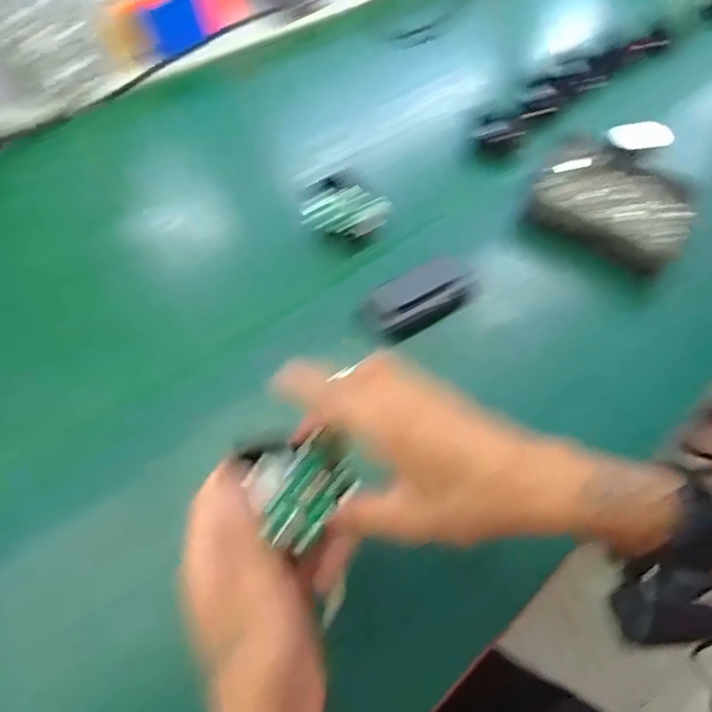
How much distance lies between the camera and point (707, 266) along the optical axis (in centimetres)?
66.8

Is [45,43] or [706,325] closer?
[45,43]

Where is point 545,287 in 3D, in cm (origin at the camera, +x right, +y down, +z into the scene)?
(22.6, -8.5, 63.1)

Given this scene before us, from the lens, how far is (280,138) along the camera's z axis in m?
1.051

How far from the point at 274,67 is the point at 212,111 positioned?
0.141 m

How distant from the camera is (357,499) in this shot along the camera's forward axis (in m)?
0.316

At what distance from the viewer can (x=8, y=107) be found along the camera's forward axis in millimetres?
601

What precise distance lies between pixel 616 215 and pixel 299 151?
70.7cm

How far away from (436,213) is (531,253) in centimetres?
12.7

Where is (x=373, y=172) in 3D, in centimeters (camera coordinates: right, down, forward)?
(2.4, -23.4, 67.8)

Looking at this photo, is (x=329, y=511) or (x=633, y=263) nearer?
(x=329, y=511)

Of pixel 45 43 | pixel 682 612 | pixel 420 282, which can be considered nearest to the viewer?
pixel 682 612

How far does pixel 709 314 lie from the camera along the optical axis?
2.288ft

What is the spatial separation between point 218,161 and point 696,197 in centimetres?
82.9

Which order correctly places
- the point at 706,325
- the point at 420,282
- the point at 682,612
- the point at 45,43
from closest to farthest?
the point at 682,612 < the point at 420,282 < the point at 45,43 < the point at 706,325

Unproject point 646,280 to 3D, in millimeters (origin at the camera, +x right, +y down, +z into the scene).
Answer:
(306, -81, 546)

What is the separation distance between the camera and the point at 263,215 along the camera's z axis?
1.139 metres

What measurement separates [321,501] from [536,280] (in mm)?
424

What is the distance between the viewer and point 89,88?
25.44 inches

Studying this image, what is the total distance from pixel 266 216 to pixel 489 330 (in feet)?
2.080

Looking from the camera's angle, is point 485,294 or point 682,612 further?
point 485,294

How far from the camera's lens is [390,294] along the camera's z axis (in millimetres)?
477

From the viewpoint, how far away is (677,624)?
27.7 cm
